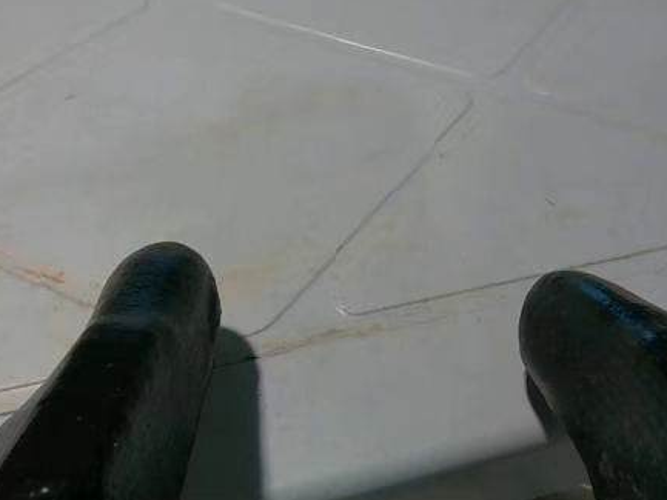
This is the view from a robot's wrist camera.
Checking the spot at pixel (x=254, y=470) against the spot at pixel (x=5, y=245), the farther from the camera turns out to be the spot at pixel (x=5, y=245).
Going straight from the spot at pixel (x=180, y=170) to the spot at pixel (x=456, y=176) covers 2.6 inches.
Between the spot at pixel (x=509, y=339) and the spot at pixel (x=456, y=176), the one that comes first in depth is the spot at pixel (x=509, y=339).
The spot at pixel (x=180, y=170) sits 5.9 inches from the camera.
